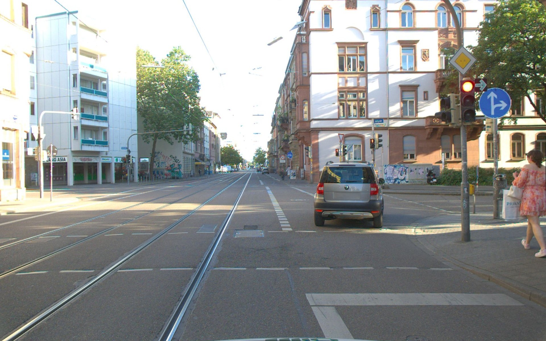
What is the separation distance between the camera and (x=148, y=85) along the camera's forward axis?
213 ft

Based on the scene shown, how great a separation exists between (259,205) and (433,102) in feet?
95.1

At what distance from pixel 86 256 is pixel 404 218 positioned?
9023 mm

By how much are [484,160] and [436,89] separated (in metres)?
7.83

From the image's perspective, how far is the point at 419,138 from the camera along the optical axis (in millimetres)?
42488

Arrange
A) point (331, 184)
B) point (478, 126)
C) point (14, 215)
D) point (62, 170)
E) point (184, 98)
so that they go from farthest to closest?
1. point (184, 98)
2. point (62, 170)
3. point (478, 126)
4. point (14, 215)
5. point (331, 184)

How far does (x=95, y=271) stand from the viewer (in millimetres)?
7081

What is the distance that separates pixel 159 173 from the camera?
250 ft

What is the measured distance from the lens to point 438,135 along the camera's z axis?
42195mm

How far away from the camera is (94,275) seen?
667cm

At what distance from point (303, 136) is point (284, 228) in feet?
106

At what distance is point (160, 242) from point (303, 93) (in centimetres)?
3539

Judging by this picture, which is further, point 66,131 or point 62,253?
point 66,131

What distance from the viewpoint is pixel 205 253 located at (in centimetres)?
825

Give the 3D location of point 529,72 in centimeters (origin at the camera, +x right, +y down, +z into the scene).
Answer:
(1617, -586, 2950)

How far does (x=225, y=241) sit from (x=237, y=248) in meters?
0.87

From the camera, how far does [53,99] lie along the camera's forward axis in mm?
51584

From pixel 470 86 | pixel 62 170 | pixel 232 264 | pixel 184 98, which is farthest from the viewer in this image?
pixel 184 98

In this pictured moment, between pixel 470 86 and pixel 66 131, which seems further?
pixel 66 131

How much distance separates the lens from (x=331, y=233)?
10.8 meters

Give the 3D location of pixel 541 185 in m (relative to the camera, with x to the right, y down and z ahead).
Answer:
(4.31, 0.28, 7.49)

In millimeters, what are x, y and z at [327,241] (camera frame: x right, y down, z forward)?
(1059, 1497, 9788)
